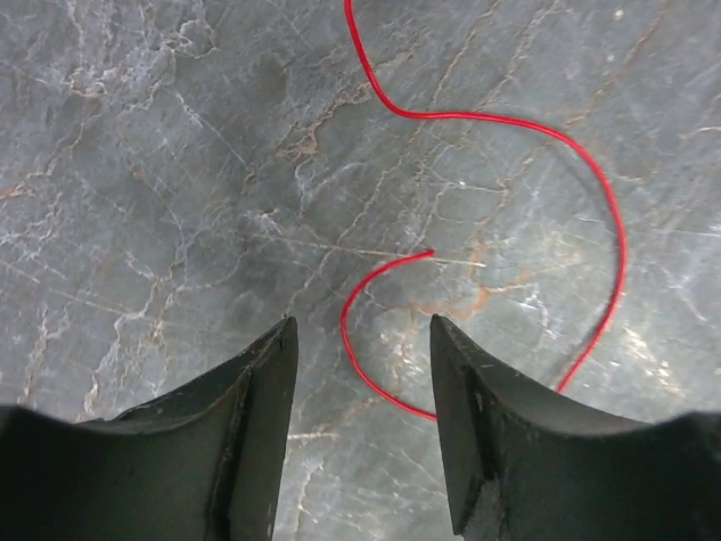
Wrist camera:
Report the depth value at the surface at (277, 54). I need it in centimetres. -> 13.7 centimetres.
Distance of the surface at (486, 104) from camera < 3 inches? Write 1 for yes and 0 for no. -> 0
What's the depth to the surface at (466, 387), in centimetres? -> 9.3 centimetres.
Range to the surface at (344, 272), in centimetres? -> 16.0 centimetres.
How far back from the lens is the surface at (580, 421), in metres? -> 0.066 metres.
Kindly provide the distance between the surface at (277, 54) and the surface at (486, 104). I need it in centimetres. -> 6.9 centimetres.
